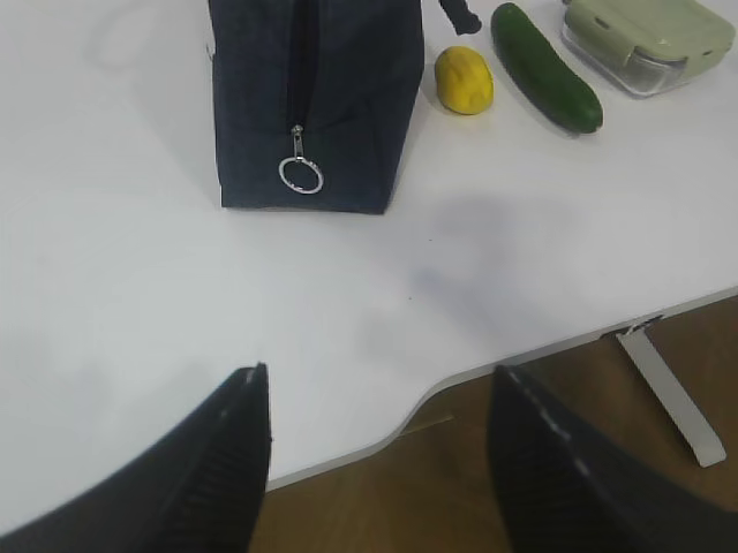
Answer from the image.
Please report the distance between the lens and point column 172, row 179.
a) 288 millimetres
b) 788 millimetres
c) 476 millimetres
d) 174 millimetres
c)
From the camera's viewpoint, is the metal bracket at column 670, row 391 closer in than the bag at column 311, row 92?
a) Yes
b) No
b)
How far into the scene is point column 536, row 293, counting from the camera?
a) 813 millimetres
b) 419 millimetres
b)
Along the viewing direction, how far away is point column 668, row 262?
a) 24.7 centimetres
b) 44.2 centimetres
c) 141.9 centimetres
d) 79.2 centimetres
b)
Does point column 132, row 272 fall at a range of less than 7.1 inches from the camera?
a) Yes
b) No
b)
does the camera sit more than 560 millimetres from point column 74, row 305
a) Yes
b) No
b)
